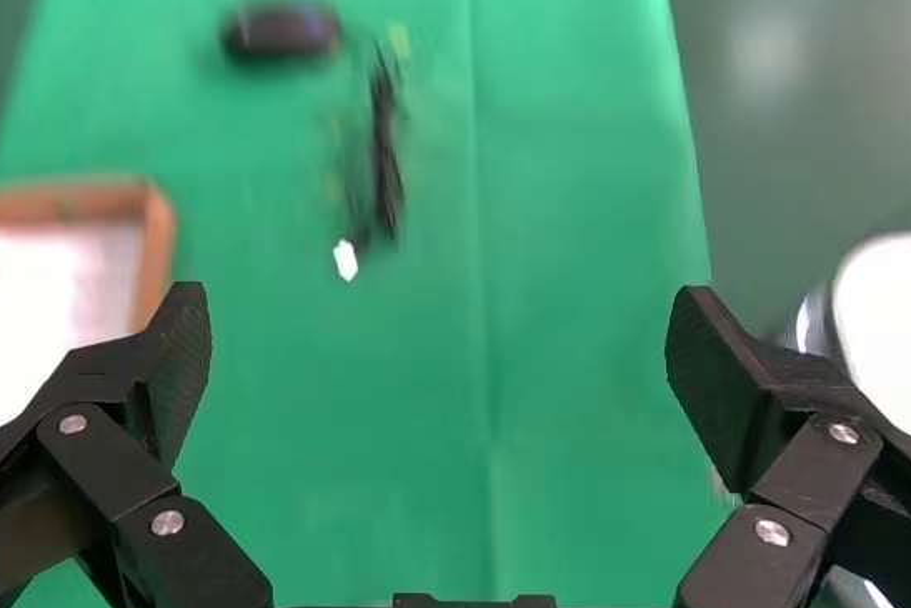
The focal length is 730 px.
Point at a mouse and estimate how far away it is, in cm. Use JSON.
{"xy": [277, 29], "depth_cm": 57.1}
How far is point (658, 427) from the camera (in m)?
0.423
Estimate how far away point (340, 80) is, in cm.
56.5
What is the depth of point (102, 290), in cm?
51.6
